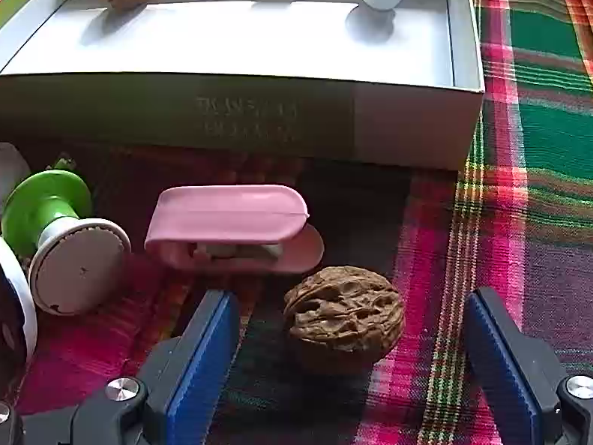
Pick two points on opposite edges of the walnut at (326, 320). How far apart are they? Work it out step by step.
Real size ≈ 2.8 cm
Edge pixels: (284, 320), (403, 320)
Apparent size = 403 - 284 = 119 px
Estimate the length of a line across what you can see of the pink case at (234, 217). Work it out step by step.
Real size ≈ 2.4 cm
Edge pixels: (234, 185), (234, 272)
Apparent size = 272 - 185 = 87 px
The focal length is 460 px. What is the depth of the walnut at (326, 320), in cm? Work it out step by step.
Depth = focal length × real size / apparent size = 460 × 2.8 / 119 = 10.8 cm
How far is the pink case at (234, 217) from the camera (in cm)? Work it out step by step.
Depth = focal length × real size / apparent size = 460 × 2.4 / 87 = 12.7 cm
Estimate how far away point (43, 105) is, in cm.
15.0
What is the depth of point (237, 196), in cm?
12.1
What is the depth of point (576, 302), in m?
0.123
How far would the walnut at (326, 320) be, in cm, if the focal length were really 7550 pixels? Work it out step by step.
Depth = focal length × real size / apparent size = 7550 × 2.8 / 119 = 177.6 cm
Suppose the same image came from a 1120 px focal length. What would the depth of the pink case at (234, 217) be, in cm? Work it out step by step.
Depth = focal length × real size / apparent size = 1120 × 2.4 / 87 = 30.9 cm
